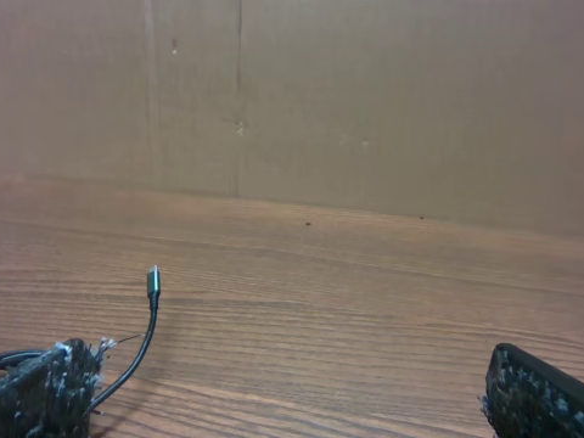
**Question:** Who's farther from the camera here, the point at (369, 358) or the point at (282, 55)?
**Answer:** The farther one is the point at (282, 55).

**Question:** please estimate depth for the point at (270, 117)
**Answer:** Approximately 593 millimetres.

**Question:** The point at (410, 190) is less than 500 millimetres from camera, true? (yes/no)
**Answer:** no

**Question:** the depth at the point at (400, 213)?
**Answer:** 623 millimetres.

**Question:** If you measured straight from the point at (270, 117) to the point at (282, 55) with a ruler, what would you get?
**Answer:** Straight line: 89 millimetres.

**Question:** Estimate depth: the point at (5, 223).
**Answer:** Close to 532 millimetres.

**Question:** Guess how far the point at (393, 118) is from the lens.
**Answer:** Estimated at 566 millimetres.

